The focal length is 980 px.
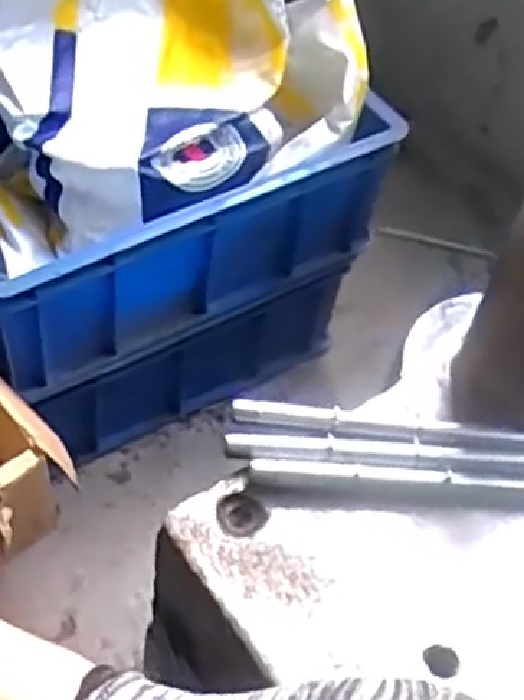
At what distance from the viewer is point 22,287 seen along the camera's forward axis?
0.711 m

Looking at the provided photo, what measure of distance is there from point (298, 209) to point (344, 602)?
48.0cm

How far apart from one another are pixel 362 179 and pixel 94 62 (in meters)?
0.266

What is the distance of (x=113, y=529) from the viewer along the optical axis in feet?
3.005

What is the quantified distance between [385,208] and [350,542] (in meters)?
1.099

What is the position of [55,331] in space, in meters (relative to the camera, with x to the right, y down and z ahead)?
(-0.164, -0.014, 0.766)

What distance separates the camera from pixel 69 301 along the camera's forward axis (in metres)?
0.749

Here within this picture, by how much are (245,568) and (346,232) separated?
0.540 meters

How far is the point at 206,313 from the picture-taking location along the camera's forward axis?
882mm

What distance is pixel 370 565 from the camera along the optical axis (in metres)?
0.428

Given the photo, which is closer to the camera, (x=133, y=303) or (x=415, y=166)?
(x=133, y=303)

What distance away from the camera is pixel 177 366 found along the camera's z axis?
0.918 m

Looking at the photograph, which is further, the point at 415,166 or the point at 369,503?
the point at 415,166

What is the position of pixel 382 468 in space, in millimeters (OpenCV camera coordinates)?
(54, 53, 442)

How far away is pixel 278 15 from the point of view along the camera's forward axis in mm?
858

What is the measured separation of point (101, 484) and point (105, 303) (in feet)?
0.768

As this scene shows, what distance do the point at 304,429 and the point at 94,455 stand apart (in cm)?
52.4

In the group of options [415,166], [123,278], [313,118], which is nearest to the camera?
[123,278]

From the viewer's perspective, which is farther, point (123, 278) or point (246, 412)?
point (123, 278)

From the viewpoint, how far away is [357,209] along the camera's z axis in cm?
89.1

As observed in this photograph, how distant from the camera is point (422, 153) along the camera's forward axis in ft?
4.608

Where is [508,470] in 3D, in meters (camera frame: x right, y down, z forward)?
(0.111, 0.054, 0.451)

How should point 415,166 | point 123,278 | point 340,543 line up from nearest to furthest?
point 340,543 < point 123,278 < point 415,166
